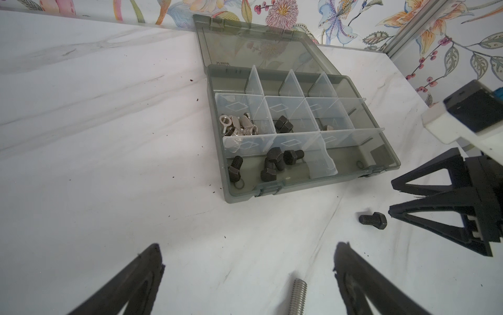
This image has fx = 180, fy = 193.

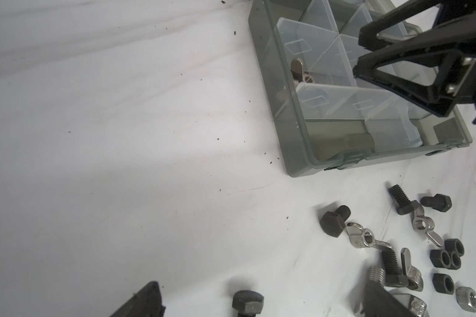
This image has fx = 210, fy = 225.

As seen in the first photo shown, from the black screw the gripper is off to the left.
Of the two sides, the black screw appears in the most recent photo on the right.
